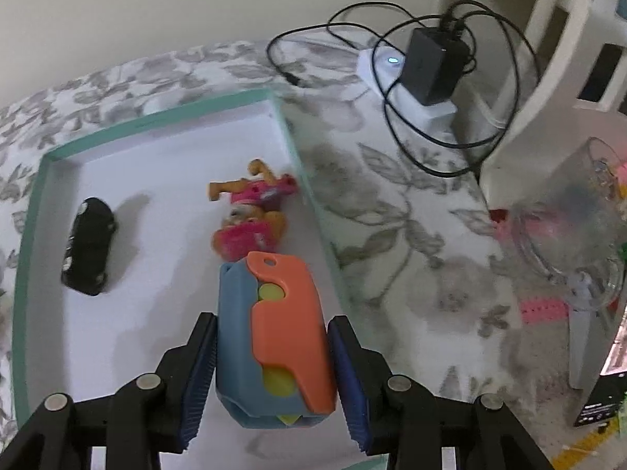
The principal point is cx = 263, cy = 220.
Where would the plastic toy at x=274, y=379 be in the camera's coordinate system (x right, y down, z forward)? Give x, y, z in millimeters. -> 1, 45, 96
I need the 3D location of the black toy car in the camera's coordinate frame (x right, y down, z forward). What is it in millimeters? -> -127, 25, 191
